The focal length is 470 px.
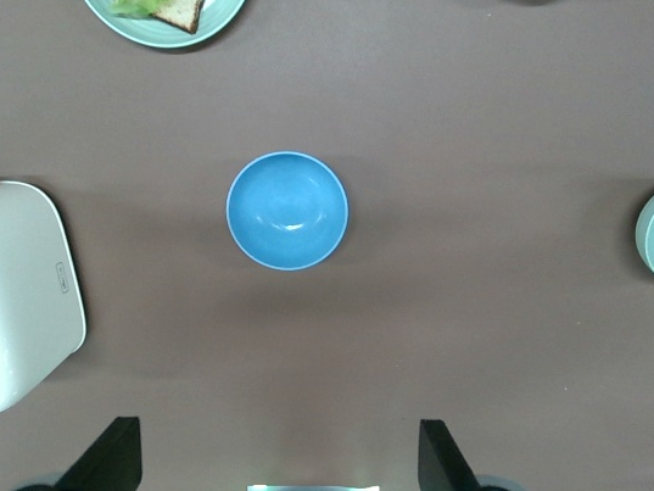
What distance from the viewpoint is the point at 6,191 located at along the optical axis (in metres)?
0.513

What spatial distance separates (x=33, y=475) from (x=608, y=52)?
945 millimetres

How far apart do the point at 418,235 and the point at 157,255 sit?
324 mm

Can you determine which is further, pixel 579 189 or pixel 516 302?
pixel 516 302

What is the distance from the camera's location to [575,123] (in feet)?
1.770

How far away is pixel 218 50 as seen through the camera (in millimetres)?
515

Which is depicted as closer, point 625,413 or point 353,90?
point 353,90

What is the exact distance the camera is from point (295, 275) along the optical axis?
59.3 cm

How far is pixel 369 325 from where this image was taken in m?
0.612

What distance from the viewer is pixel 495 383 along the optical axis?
636 mm

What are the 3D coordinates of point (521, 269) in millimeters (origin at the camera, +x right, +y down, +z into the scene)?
(241, 30, 591)

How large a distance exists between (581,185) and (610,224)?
64 millimetres

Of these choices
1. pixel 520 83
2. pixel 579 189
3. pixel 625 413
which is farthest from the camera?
pixel 625 413

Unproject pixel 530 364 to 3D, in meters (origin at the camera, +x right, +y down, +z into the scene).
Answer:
(0.269, 0.158, 0.628)

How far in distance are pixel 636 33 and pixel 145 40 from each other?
1.715 ft

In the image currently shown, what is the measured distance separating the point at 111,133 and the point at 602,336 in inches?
26.02

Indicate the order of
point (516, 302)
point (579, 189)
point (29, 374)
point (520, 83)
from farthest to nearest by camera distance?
1. point (516, 302)
2. point (579, 189)
3. point (520, 83)
4. point (29, 374)

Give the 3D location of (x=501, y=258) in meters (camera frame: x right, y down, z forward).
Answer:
(0.214, 0.017, 0.586)

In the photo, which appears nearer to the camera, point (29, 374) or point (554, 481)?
point (29, 374)

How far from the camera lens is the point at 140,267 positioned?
590 millimetres

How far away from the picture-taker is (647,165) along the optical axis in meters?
0.554

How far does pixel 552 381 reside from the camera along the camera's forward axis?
636 millimetres

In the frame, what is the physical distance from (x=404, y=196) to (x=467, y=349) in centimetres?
22.2
